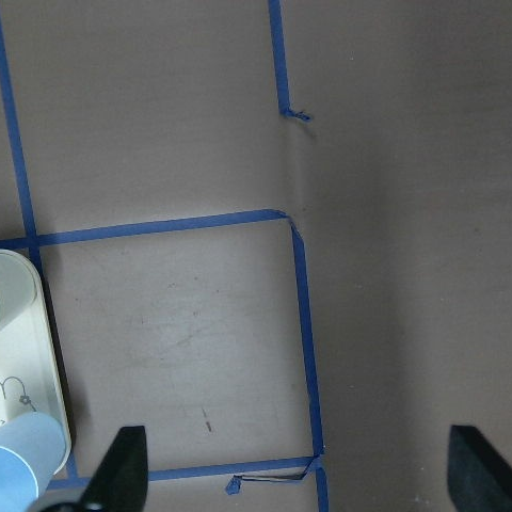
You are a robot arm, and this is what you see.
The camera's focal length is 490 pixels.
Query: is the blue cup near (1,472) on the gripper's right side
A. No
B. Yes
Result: A.
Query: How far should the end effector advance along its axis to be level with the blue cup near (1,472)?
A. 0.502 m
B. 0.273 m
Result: B.
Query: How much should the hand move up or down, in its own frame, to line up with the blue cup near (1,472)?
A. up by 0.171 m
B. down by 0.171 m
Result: B.
